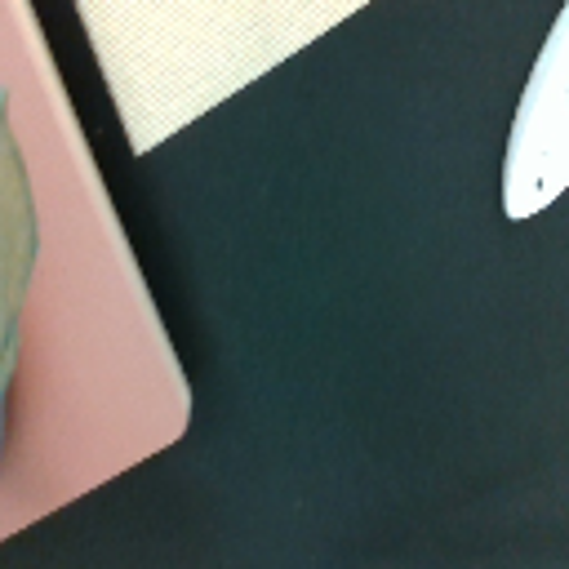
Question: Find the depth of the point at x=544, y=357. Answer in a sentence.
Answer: Looking through the camera, the point at x=544, y=357 is about 10.7in away.

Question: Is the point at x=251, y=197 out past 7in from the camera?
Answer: yes

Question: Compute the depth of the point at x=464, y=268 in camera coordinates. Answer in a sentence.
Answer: From the look of it, the point at x=464, y=268 is 10.1in from the camera.

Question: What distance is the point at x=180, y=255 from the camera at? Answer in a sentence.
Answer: The range from the camera to the point at x=180, y=255 is 10.1in.

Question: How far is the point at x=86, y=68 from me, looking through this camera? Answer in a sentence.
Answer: Relative to the camera, the point at x=86, y=68 sits at a depth of 9.2in.

